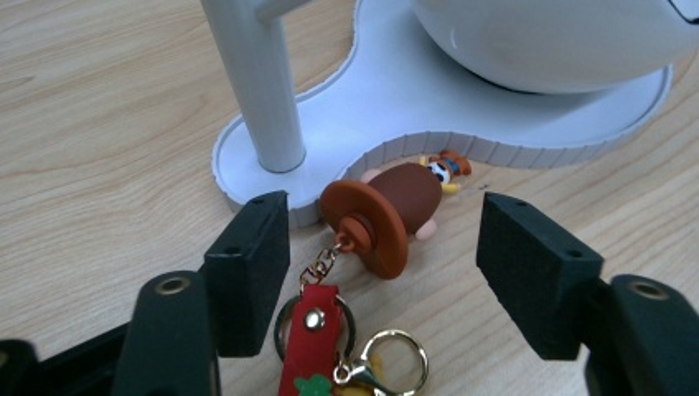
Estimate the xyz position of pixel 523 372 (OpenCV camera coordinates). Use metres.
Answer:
(0.062, 0.062, 0.127)

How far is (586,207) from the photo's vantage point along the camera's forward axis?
15.9 centimetres

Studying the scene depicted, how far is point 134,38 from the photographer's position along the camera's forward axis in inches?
8.09

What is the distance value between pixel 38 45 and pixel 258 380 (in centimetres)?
22.1

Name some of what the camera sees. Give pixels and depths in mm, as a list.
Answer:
- white stand (388,106): 169 mm

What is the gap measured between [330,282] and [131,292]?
77 mm

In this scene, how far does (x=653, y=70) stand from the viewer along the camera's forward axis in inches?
5.23

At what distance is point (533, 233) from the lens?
7.5 centimetres

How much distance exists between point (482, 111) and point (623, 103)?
0.071 meters

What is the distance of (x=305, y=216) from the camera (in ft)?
0.479

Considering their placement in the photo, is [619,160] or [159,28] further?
[159,28]

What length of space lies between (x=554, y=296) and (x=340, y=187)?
0.075m

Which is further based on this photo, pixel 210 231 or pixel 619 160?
pixel 619 160

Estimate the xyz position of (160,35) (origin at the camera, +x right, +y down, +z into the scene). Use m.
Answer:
(-0.110, -0.095, 0.207)

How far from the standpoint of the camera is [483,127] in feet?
0.535

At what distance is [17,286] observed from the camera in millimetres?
138

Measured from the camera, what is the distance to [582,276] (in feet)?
0.217

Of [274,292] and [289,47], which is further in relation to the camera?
[289,47]
